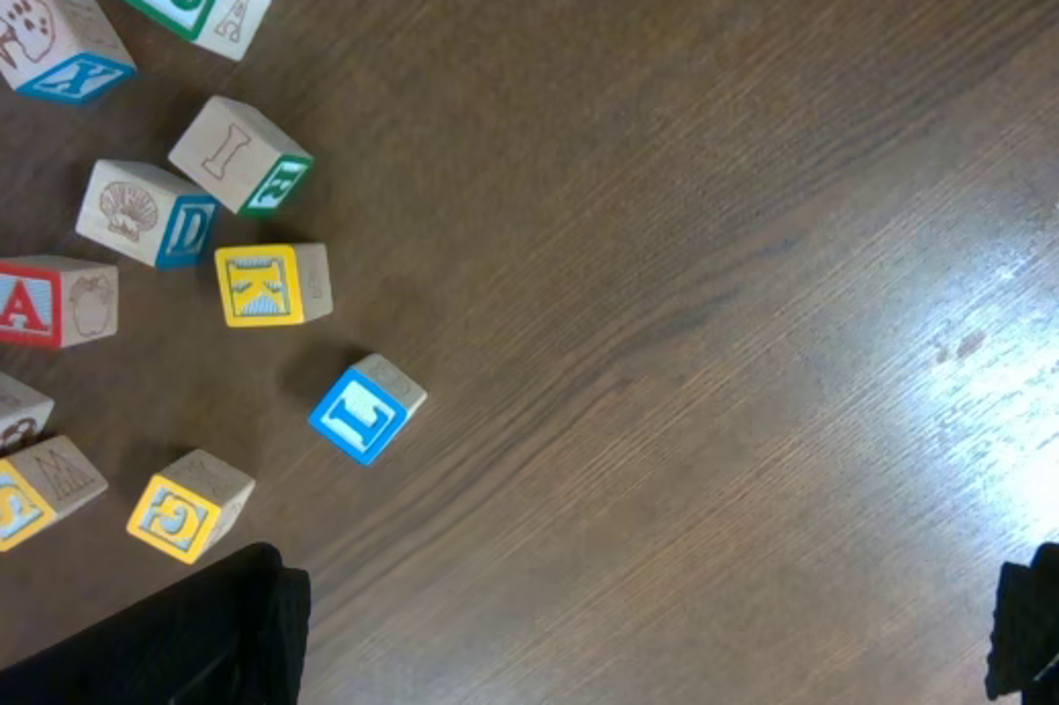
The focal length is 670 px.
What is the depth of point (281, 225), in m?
0.281
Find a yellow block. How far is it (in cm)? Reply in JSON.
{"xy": [174, 520], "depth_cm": 27.2}
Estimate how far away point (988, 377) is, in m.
0.303
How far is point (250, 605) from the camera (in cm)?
8.0
